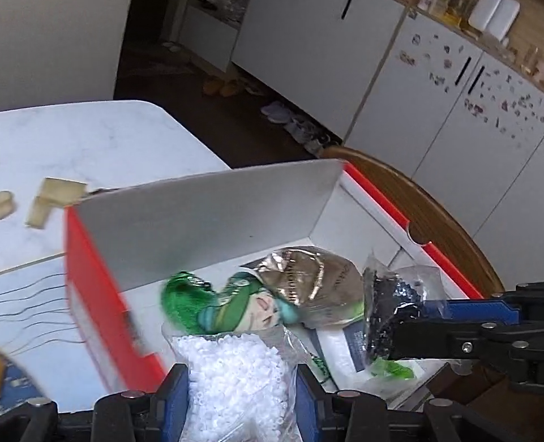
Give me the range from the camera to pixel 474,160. Approximately 170.9 cm
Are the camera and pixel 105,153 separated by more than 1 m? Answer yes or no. No
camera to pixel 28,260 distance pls Approximately 33.4 cm
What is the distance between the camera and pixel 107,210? Approximately 27.7 cm
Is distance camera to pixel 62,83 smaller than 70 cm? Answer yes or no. No
